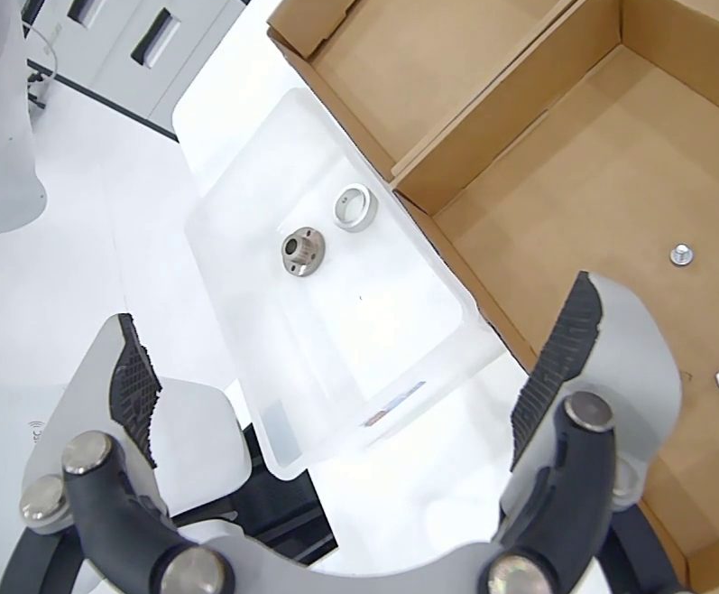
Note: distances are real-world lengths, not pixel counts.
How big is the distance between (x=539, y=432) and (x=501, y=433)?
267 mm

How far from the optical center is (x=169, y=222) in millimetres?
2126

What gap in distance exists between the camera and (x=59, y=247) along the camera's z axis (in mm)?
2890

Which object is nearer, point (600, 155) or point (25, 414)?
point (600, 155)

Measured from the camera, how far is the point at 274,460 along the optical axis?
12.72 inches

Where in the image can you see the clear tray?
[347, 337]

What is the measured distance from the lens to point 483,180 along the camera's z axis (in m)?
0.373

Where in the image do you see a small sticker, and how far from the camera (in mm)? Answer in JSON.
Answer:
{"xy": [395, 403], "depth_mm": 322}

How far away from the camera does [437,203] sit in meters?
0.383

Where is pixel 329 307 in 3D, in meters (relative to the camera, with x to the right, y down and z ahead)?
(-0.036, 0.011, 0.450)

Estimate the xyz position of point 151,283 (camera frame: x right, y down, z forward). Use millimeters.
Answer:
(-1025, -62, 2102)

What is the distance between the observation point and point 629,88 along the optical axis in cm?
31.6

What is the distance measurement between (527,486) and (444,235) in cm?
31.9

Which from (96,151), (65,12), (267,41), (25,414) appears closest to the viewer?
(25,414)

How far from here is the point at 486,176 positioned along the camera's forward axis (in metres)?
0.372

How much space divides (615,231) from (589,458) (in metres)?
0.286

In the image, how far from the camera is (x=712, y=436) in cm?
24.9

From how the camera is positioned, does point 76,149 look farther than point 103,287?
Yes

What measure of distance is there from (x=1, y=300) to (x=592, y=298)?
14.535 ft
